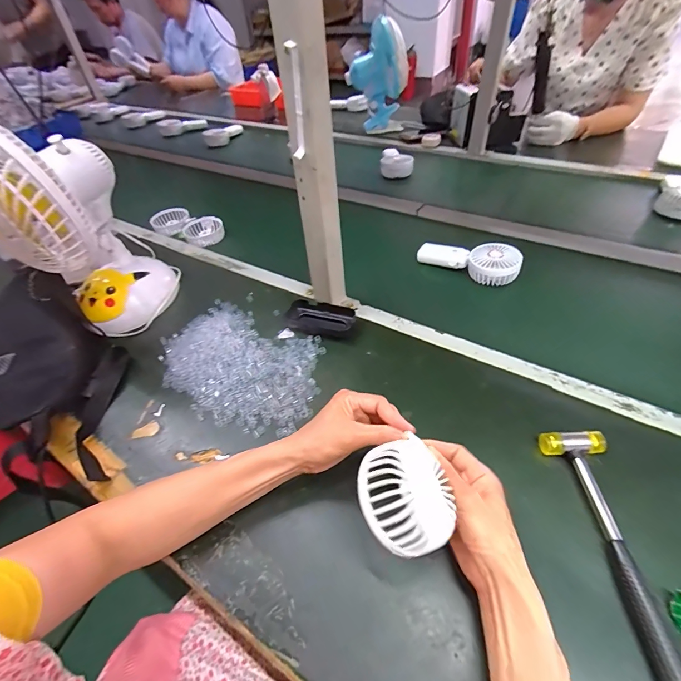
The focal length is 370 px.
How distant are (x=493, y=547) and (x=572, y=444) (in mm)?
175

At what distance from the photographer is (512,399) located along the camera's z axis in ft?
1.543

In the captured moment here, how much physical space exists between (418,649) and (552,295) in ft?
2.374

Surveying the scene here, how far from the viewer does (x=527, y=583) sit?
0.282m

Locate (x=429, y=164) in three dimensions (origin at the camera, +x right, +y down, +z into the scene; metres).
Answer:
(0.267, -0.526, 1.098)

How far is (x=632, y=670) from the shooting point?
0.968 ft

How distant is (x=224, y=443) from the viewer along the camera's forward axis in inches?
18.22

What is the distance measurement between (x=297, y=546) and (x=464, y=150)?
1.109 m

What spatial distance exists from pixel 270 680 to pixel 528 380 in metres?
0.480

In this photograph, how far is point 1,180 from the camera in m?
0.410

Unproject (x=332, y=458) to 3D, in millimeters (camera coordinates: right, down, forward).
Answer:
(-8, 119, 372)

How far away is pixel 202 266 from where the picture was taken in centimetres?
74.5

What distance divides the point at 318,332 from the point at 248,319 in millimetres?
123

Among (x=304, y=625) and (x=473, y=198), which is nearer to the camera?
(x=304, y=625)

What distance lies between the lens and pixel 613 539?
344 mm

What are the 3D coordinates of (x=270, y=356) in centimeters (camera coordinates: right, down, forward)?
(-10.4, 2.3, 54.3)

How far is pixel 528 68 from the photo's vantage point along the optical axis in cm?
121.3

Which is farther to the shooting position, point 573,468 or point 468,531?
point 573,468

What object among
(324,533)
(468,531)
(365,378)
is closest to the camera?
(468,531)

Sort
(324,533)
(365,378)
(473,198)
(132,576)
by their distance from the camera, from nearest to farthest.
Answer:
1. (324,533)
2. (365,378)
3. (132,576)
4. (473,198)

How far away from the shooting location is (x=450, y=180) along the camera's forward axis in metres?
1.107

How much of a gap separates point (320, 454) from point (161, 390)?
291mm

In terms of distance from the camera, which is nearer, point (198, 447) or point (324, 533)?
point (324, 533)
